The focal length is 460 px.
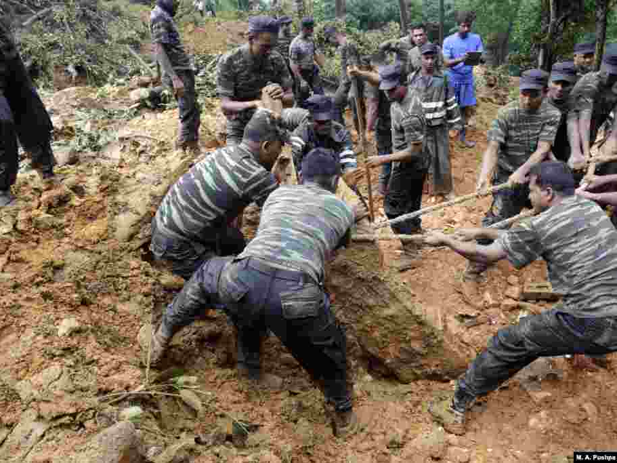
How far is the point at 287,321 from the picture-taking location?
2.60 m

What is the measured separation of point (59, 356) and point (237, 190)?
4.79ft

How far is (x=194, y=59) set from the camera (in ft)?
37.9

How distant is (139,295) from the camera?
11.5 ft

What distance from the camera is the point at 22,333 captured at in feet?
9.15

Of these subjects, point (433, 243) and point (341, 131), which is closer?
point (433, 243)

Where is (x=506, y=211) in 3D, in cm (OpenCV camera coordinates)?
(201, -21, 462)

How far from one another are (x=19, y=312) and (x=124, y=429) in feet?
4.58

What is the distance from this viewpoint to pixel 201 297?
290cm

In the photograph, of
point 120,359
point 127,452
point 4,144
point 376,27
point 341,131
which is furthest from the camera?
point 376,27

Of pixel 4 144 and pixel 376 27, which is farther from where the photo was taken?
pixel 376 27

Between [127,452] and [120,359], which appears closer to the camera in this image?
[127,452]

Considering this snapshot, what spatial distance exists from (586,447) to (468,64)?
6.63 m

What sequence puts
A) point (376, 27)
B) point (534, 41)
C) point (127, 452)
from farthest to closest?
point (376, 27)
point (534, 41)
point (127, 452)

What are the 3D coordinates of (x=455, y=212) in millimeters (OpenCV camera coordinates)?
(2012, -260, 6255)

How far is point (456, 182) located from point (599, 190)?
286 centimetres

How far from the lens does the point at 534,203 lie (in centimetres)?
292

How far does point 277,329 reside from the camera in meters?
2.66

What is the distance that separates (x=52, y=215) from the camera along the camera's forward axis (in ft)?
12.6

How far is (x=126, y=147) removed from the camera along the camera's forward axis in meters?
5.58

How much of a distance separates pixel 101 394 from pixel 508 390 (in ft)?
9.16

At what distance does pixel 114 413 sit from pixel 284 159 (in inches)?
104

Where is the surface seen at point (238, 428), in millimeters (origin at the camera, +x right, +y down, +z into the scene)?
(-430, 1212, 2837)
